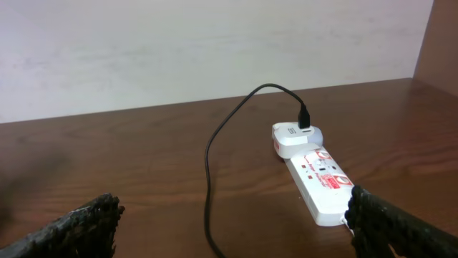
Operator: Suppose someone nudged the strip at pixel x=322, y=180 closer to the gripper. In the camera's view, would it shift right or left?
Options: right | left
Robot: left
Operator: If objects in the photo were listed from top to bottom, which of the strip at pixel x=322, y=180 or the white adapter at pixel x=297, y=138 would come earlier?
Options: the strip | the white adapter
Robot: the white adapter
